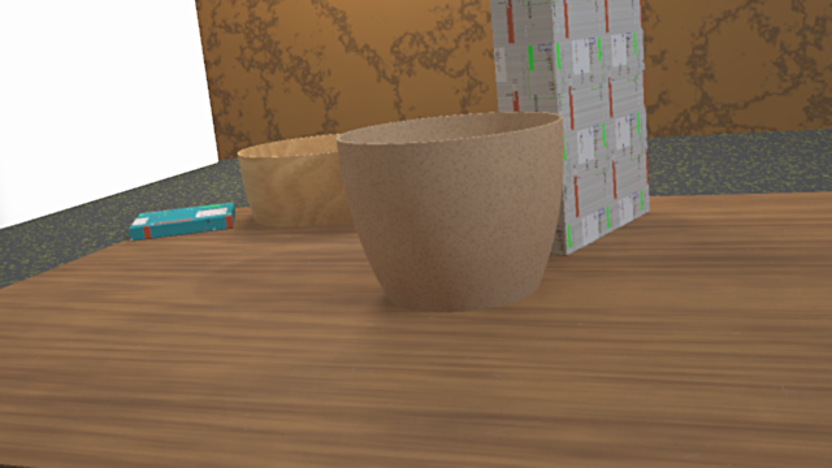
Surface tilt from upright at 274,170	2°
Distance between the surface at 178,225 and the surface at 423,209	33.2cm
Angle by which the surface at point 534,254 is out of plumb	17°
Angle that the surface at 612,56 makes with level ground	90°
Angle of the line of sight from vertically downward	77°
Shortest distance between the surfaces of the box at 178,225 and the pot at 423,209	22.6cm
